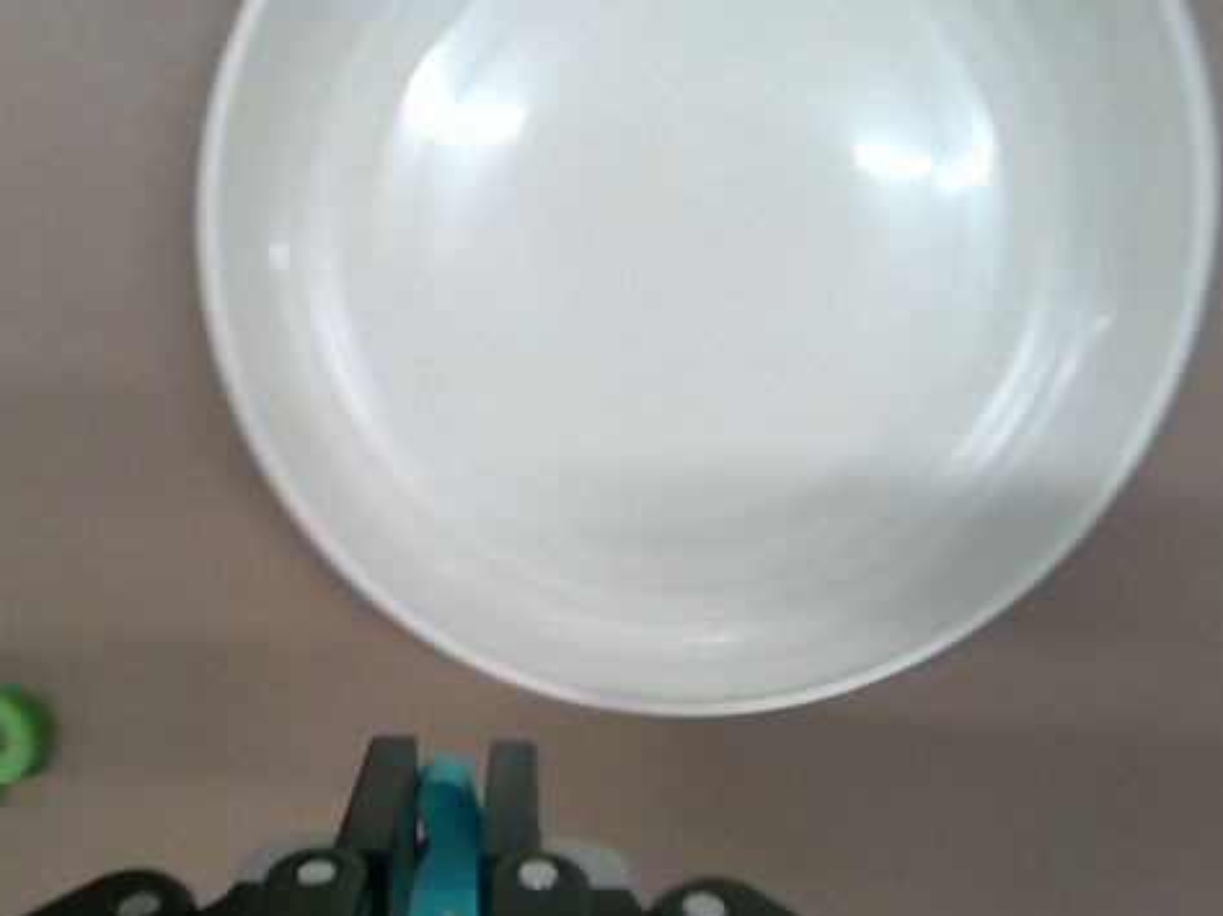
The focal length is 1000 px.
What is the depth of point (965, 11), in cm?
20.3
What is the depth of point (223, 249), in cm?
20.3
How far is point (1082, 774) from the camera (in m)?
0.240
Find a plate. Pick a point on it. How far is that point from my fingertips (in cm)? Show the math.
Where the fingertips would meet: at (457, 803), depth ≈ 16.4 cm
Plate: at (709, 195), depth ≈ 21.6 cm
Forward = object depth - fingertip depth = 21.6 - 16.4 = 5.2 cm
Right of the fingertips ≈ 5.1 cm
Down from the fingertips ≈ -11.2 cm
Total distance = √(forward² + right² + down²) = √(5.2² + 5.1² + (-11.2)²) = 13.4 cm
